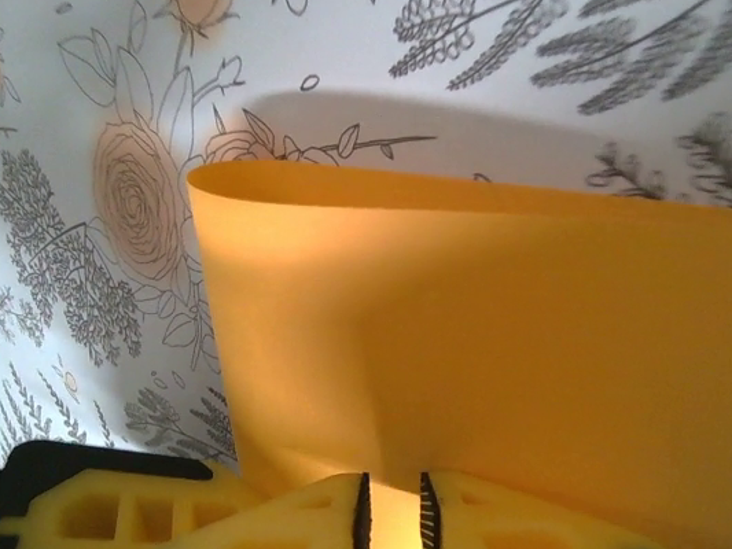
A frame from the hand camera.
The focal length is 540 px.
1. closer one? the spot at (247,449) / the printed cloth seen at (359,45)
The printed cloth seen at (359,45).
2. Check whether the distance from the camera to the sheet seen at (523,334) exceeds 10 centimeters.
No.
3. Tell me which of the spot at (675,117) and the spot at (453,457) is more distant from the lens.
The spot at (453,457).
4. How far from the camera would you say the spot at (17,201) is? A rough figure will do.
18 centimeters.
